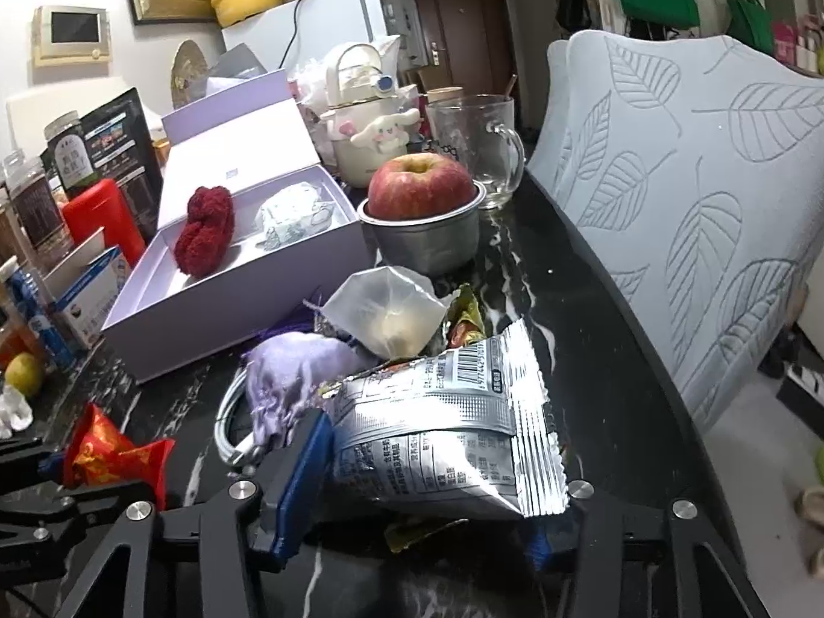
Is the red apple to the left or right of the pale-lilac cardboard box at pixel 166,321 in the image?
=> right
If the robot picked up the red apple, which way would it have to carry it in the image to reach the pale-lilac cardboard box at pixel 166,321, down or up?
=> down
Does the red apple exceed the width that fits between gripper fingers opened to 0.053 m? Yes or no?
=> Yes
